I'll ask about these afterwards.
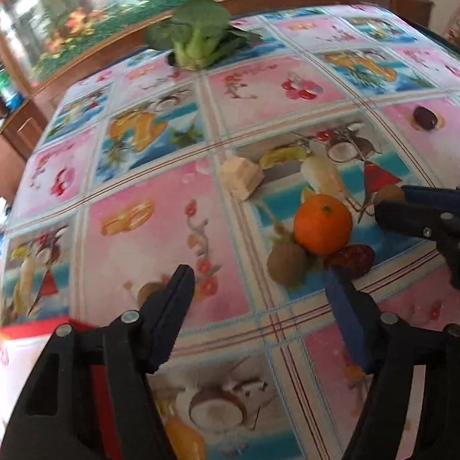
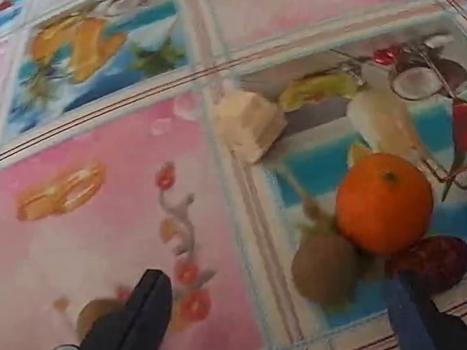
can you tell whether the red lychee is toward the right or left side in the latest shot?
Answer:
Right.
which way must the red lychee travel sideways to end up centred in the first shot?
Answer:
Left.
